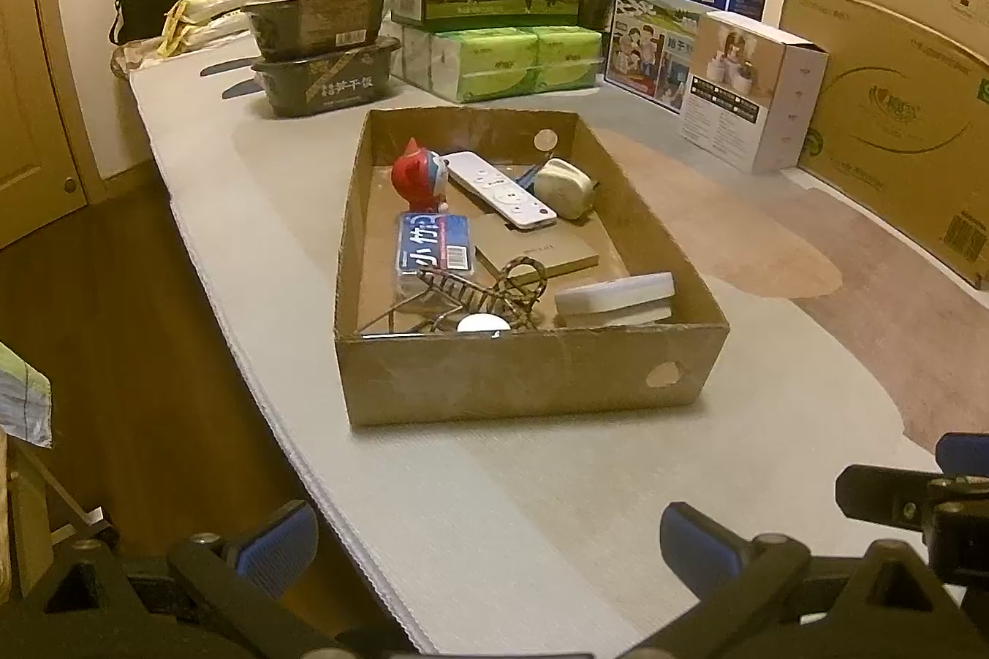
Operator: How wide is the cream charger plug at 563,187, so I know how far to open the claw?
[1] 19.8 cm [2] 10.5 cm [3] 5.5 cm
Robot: [3] 5.5 cm
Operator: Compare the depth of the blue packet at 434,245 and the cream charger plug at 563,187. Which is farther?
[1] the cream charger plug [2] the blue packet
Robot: [1] the cream charger plug
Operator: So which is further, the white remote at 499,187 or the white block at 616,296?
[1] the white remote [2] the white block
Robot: [1] the white remote
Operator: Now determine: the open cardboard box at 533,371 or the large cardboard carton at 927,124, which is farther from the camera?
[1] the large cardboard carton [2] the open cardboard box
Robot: [1] the large cardboard carton
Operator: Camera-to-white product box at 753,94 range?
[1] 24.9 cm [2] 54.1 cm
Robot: [2] 54.1 cm
